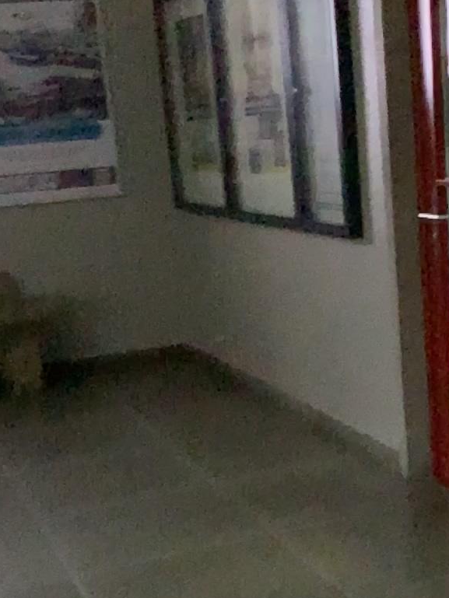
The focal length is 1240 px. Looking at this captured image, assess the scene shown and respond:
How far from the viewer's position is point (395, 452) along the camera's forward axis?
15.0ft

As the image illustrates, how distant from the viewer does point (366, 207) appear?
15.4 feet

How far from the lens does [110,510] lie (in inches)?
178

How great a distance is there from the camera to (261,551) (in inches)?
156

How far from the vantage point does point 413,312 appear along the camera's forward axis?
4415mm
